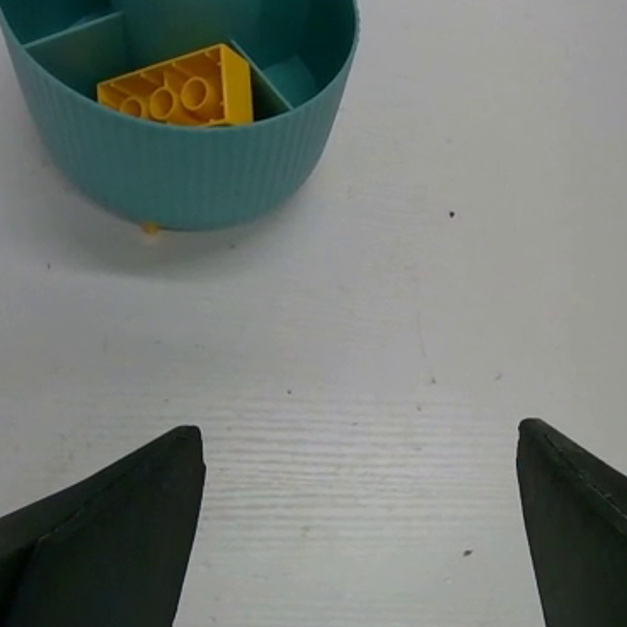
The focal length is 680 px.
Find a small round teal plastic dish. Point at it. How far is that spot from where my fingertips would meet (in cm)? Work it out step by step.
Where the fingertips would meet: at (359, 436), depth ≈ 14.9 cm
Small round teal plastic dish: at (138, 169), depth ≈ 27.4 cm
Forward = object depth - fingertip depth = 27.4 - 14.9 = 12.5 cm
Right of the fingertips ≈ -9.5 cm
Down from the fingertips ≈ -9.3 cm
Straight-line distance = √(forward² + right² + down²) = √(12.5² + (-9.5)² + (-9.3)²) = 18.2 cm
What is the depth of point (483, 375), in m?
0.358
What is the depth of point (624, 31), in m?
0.505
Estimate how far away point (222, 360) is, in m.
0.323
